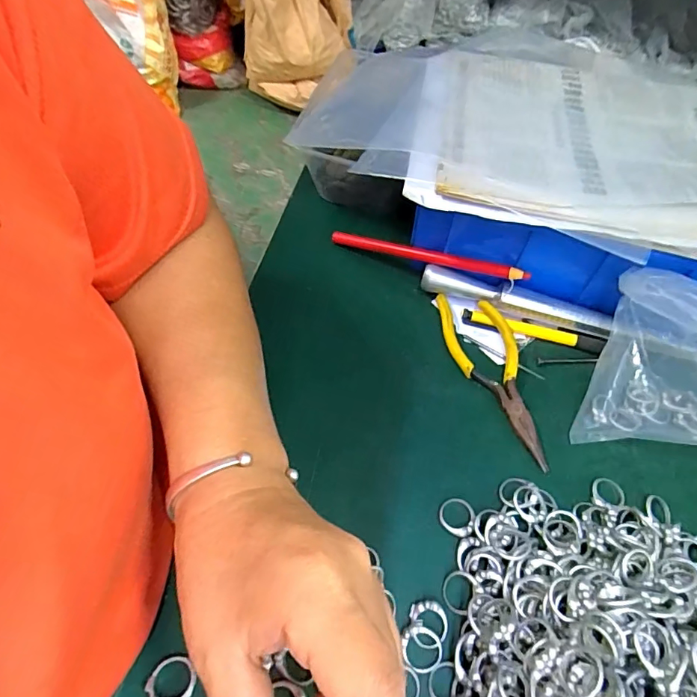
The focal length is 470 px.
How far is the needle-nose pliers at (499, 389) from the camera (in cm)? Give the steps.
Opposite edges: (437, 295), (547, 472)
True span parallel to the image plane ≈ 14.7 cm
Apparent span = √((547 - 437)² + (472 - 295)²) = 208 px
Distance = focal length × true span / apparent span = 470 × 14.7 / 208 = 33.2 cm
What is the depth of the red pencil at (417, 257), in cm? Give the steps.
Opposite edges: (330, 237), (528, 277)
True span parallel to the image plane ≈ 15.7 cm
Apparent span = √((528 - 330)² + (277 - 237)²) = 202 px
Distance = focal length × true span / apparent span = 470 × 15.7 / 202 = 36.5 cm
